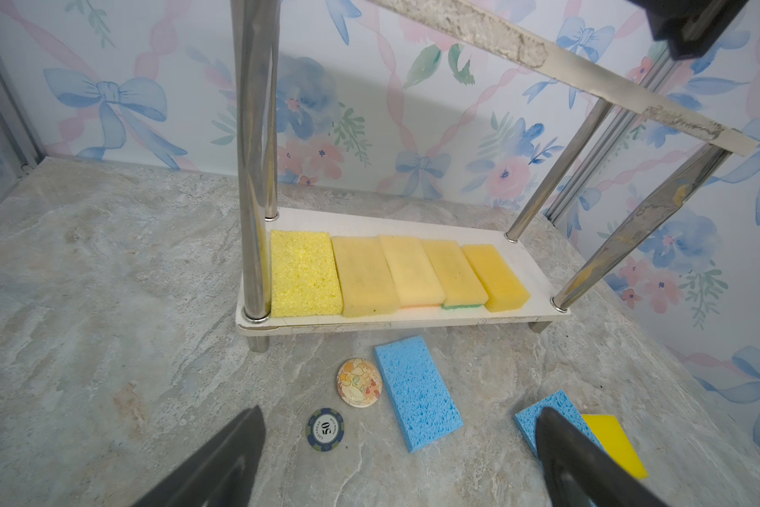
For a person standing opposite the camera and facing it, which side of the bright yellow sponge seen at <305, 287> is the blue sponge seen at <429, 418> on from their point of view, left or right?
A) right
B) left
B
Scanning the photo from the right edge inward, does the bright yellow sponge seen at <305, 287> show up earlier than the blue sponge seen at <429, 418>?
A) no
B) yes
A
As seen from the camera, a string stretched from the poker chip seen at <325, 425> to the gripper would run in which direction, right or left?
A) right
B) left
A
